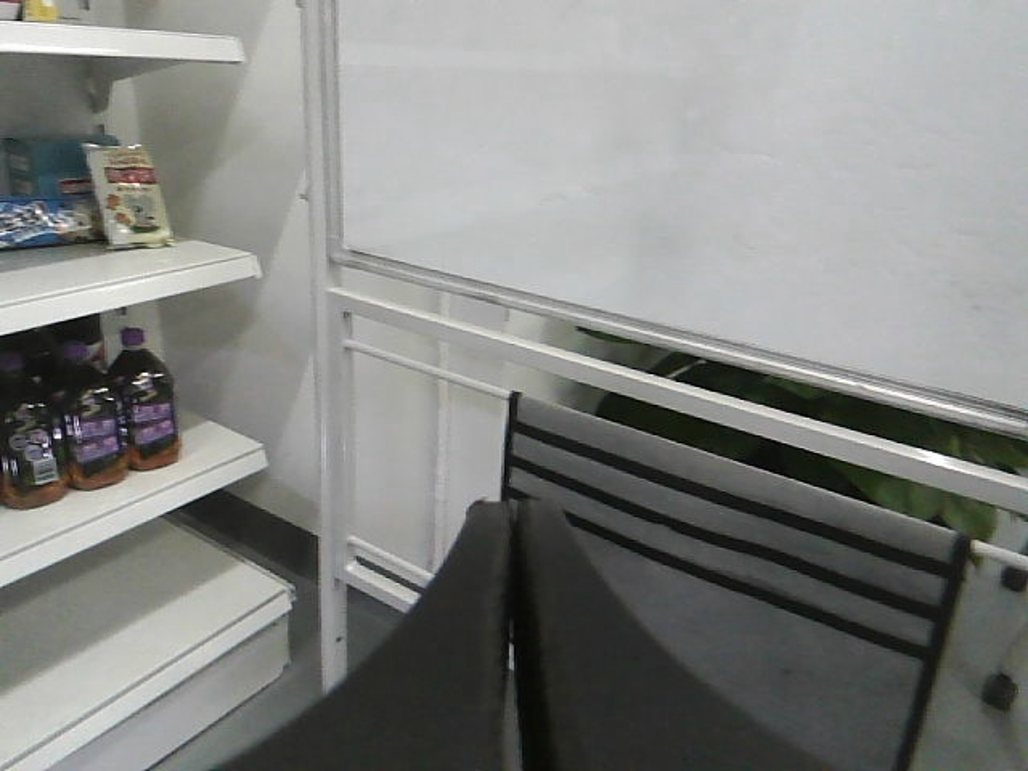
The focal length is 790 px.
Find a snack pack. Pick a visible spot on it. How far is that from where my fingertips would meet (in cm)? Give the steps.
Where the fingertips would meet: pixel (514, 558), depth ~ 12.0 cm
Snack pack: pixel (122, 172), depth ~ 115.6 cm
Forward = object depth - fingertip depth = 115.6 - 12.0 = 103.6 cm
Right of the fingertips ~ -56.5 cm
Down from the fingertips ~ -30.3 cm
Distance = sqrt(forward**2 + right**2 + down**2) = sqrt(103.6**2 + (-56.5)**2 + (-30.3)**2) = 121.8 cm
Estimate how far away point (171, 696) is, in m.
1.148
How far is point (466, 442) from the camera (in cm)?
121.4
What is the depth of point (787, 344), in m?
0.669
